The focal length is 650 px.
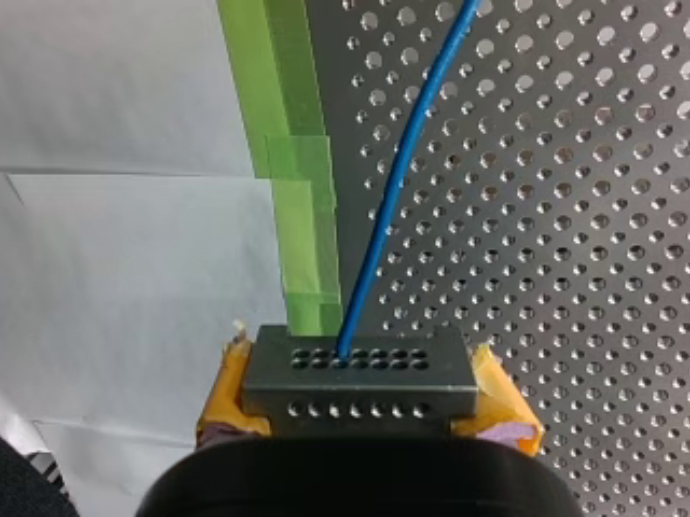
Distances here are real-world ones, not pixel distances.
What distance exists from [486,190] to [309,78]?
0.121 meters

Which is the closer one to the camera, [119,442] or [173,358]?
[173,358]

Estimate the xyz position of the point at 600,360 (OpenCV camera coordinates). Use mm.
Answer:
(162, 65, 409)

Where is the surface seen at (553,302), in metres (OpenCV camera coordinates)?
(0.128, 0.027, 0.399)

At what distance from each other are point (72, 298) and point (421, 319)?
27.4 centimetres

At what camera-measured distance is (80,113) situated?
16.72 inches

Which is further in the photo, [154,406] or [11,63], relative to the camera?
[154,406]

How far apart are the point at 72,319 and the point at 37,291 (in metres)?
0.033

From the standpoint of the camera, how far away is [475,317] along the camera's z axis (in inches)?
16.39

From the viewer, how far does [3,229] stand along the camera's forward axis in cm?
48.4

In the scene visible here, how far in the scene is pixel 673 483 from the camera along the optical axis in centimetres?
43.6

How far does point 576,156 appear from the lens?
1.175ft

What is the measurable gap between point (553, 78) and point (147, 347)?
35.4cm

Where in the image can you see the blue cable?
[397, 192]

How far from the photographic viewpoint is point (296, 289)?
439 millimetres

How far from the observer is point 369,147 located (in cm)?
38.3

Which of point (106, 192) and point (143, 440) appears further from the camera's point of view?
point (143, 440)

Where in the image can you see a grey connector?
(361, 367)

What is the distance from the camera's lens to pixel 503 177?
37.3cm
